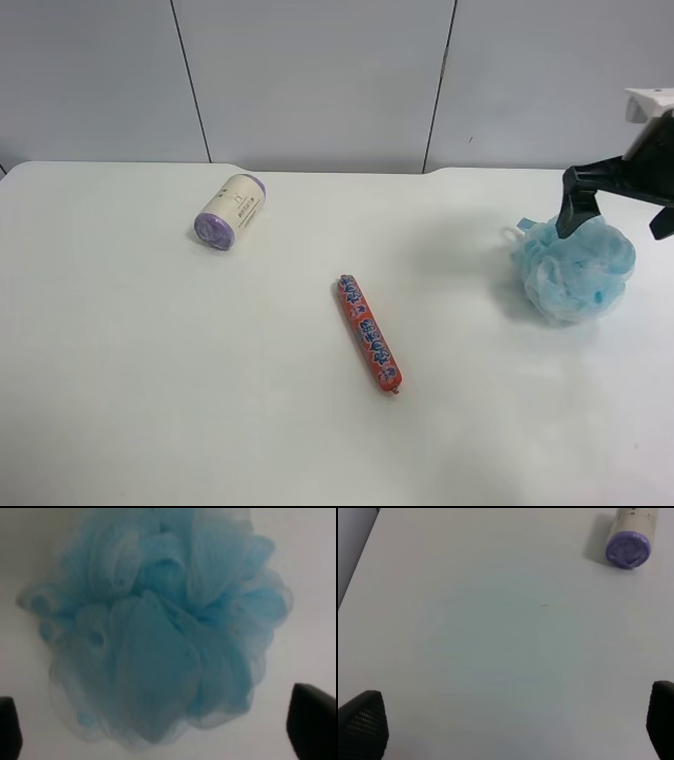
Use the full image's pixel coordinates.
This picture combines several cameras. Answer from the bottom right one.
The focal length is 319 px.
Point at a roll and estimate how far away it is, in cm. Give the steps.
Location: (628, 539)
Edge pixels: (610, 531), (653, 541)
Apparent span = sqrt((653 - 610)^2 + (541 - 531)^2) = 44 px
Actual span ≈ 6.1 cm
Distance from the camera = focal length * actual span / apparent span = 319 * 6.1 / 44 = 44.2 cm
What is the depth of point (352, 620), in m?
0.439
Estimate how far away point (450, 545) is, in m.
0.515
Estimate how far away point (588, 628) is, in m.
0.421
